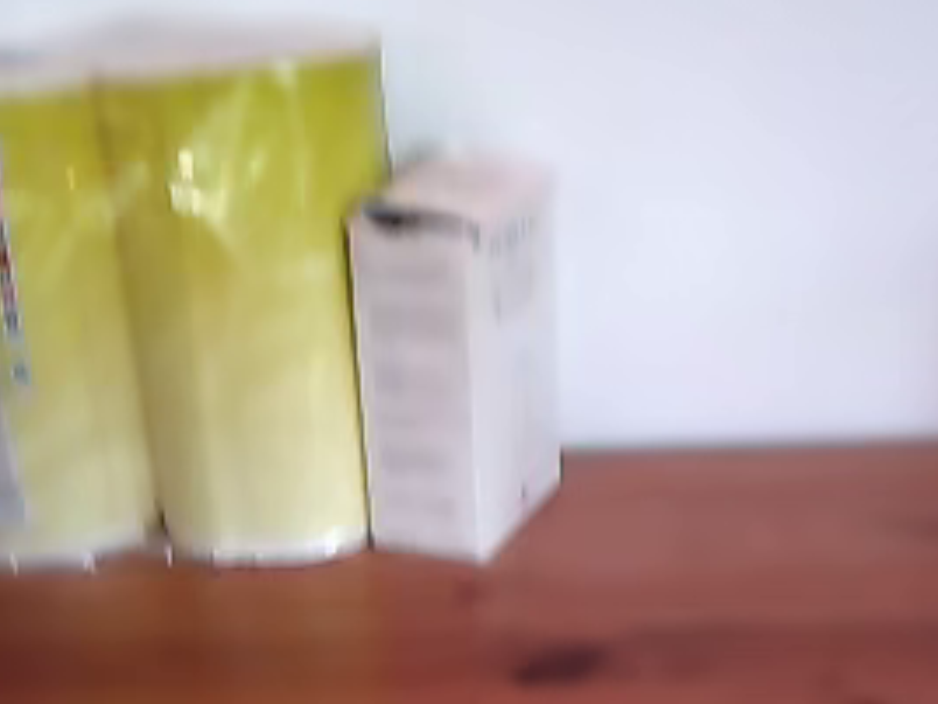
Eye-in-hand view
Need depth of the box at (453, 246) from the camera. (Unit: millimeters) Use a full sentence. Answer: The box at (453, 246) sits 615 mm from the camera.
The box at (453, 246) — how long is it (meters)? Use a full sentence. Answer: The actual length of the box at (453, 246) is close to 0.168 m.
